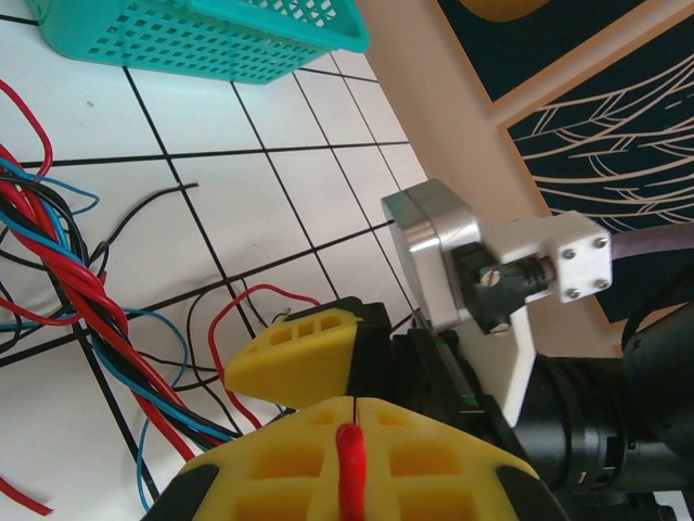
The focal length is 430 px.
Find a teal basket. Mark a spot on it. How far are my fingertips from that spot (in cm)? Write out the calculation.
Where the fingertips would meet: at (351, 419), depth ~ 9.4 cm
Teal basket: at (240, 40), depth ~ 30.8 cm
Forward = object depth - fingertip depth = 30.8 - 9.4 = 21.4 cm
Right of the fingertips ~ -7.7 cm
Down from the fingertips ~ -19.5 cm
Distance = sqrt(forward**2 + right**2 + down**2) = sqrt(21.4**2 + (-7.7)**2 + (-19.5)**2) = 30.0 cm
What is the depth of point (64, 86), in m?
0.270
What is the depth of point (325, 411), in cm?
8.3
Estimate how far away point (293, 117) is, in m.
0.435
